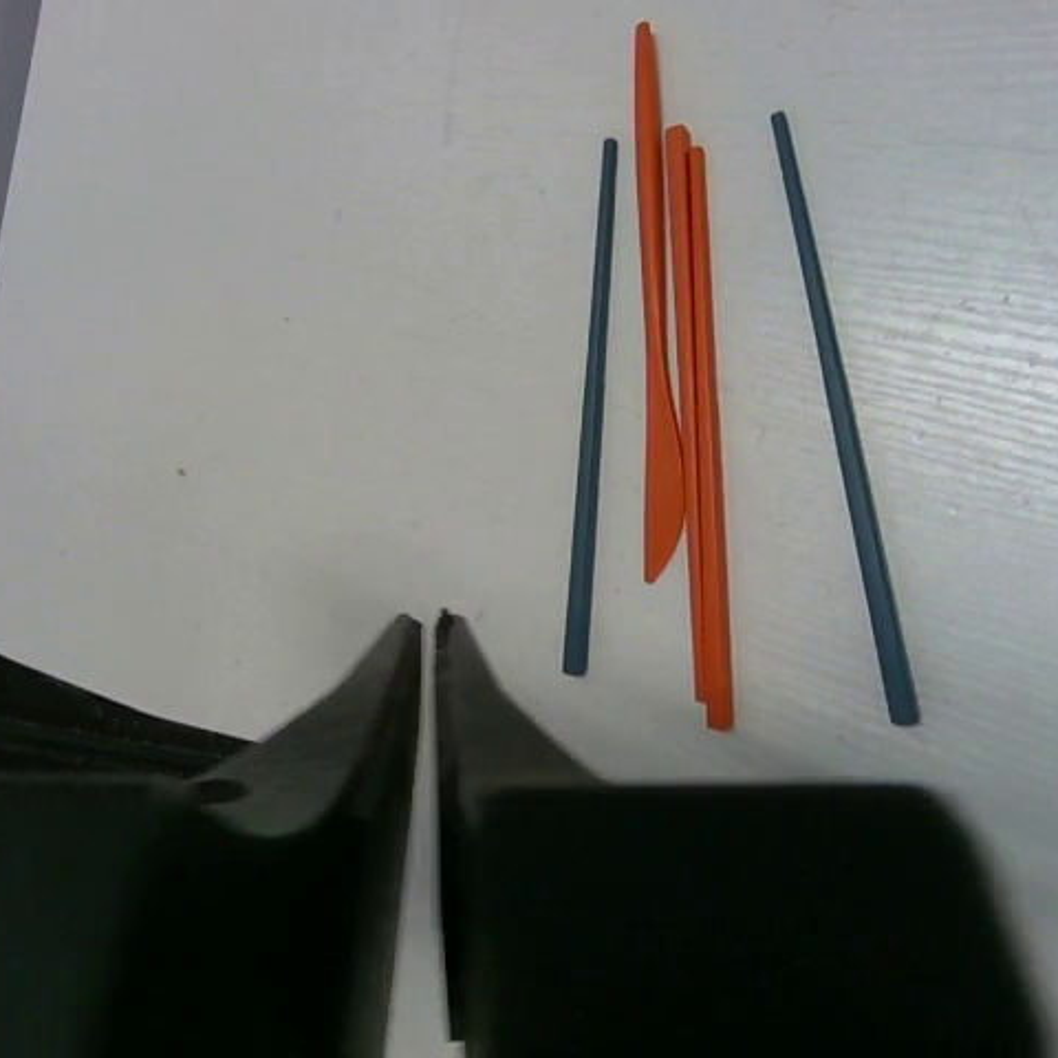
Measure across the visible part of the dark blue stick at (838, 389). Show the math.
Physical size ≈ 18.6 cm
Opposite edges: (784, 116), (906, 723)
Size in pixels = √((906 − 784)² + (723 − 116)²) = 619 px
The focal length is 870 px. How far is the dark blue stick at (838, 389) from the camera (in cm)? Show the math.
Distance = focal length × physical size ÷ size in pixels = 870 × 18.6 ÷ 619 = 26.1 cm
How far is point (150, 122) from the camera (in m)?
0.473
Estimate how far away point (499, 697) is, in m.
0.105
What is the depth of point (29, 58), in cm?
58.7
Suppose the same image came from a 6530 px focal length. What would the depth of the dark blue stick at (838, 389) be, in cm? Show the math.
Distance = focal length × physical size ÷ size in pixels = 6530 × 18.6 ÷ 619 = 196.2 cm
